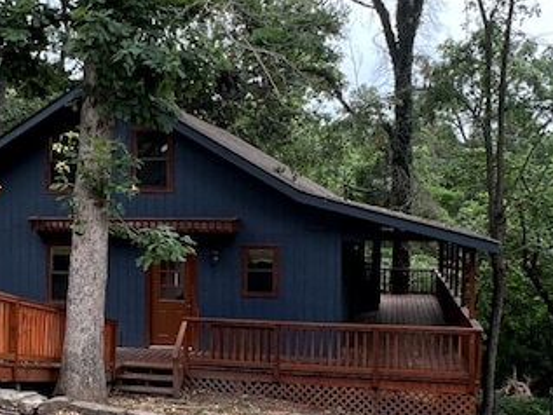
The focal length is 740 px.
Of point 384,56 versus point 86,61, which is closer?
point 86,61

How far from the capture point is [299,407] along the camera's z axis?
37.1ft

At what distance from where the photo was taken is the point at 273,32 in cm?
1089

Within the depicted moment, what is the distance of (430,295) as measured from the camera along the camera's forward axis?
23.6 meters

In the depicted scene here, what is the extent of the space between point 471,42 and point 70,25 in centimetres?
963

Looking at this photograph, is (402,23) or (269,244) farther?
(402,23)

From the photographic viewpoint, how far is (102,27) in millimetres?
8132

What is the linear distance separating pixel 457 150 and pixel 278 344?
426 inches

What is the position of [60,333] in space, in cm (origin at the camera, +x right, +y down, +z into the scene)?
(-306, 179, 1009)

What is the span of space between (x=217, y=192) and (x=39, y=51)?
511 cm

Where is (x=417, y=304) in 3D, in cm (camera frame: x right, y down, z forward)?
(372, 260, 2021)

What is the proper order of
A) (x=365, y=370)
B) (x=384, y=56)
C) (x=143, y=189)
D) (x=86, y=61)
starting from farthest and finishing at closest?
(x=384, y=56), (x=143, y=189), (x=365, y=370), (x=86, y=61)

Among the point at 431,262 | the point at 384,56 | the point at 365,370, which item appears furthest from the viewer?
the point at 431,262

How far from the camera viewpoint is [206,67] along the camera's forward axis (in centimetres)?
861

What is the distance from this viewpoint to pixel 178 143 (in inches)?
532

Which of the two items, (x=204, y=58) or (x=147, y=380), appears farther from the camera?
(x=147, y=380)

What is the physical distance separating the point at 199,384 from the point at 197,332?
3.11 feet

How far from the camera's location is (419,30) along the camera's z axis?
62.9 feet

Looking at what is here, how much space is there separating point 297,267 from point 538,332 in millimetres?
8587

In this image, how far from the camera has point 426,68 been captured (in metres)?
17.6

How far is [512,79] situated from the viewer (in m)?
15.9

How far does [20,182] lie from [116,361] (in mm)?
4372

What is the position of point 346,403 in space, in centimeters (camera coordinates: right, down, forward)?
(106, 304, 1151)
